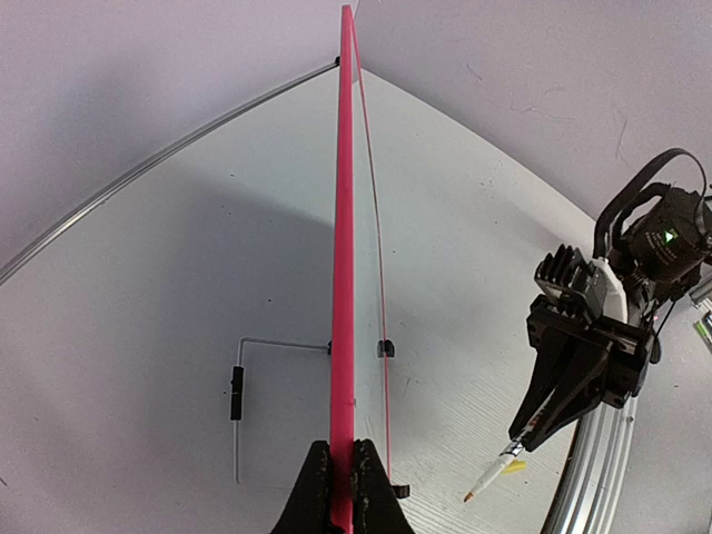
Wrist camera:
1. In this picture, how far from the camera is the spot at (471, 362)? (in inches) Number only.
17.5
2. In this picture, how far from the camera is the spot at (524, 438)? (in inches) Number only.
8.3
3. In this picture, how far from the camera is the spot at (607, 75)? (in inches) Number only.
21.3
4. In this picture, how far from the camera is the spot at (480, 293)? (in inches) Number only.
20.1
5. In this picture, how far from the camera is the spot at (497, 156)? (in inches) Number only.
28.7
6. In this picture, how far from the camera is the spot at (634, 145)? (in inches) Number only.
23.2
